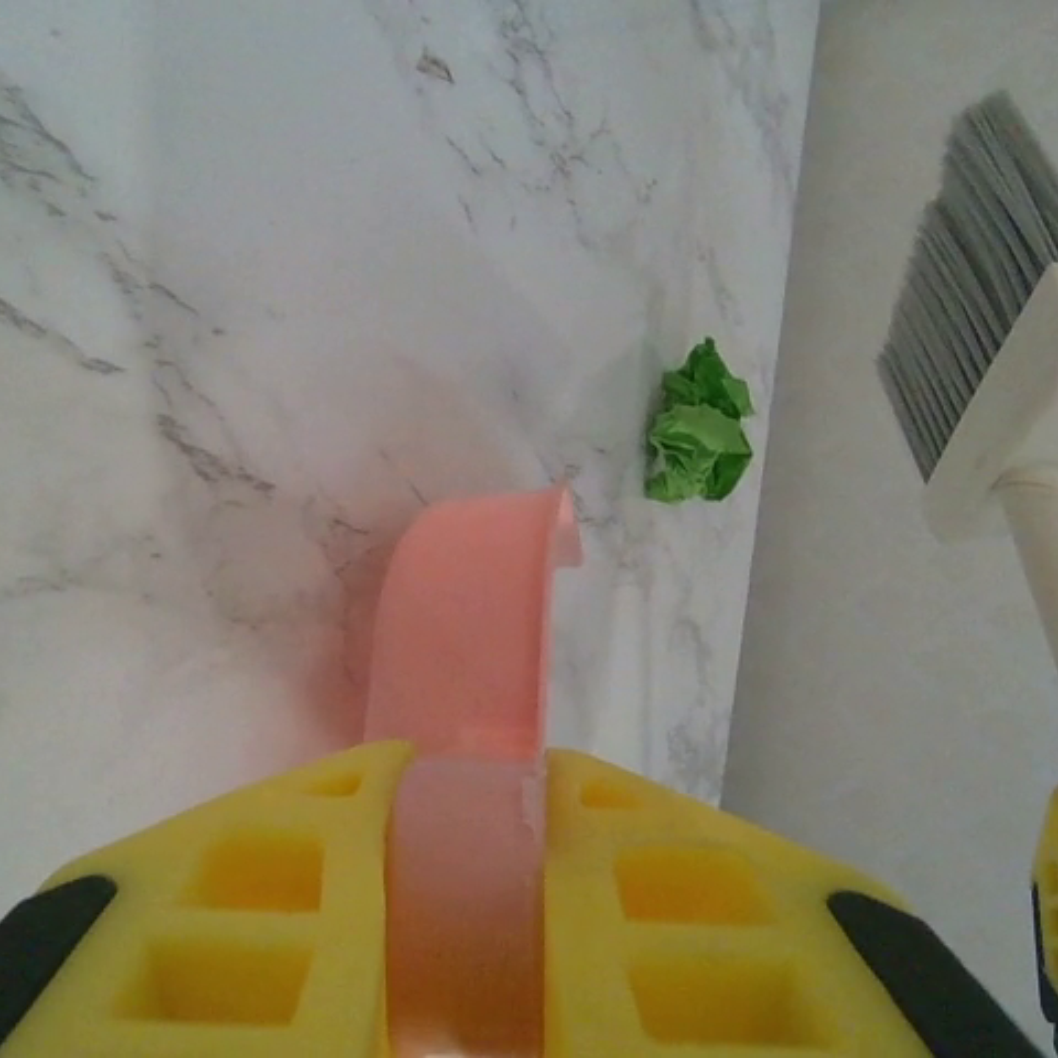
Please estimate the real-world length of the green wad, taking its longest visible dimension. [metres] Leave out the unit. 0.063
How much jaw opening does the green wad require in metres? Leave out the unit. 0.035
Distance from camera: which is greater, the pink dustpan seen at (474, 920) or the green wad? green wad
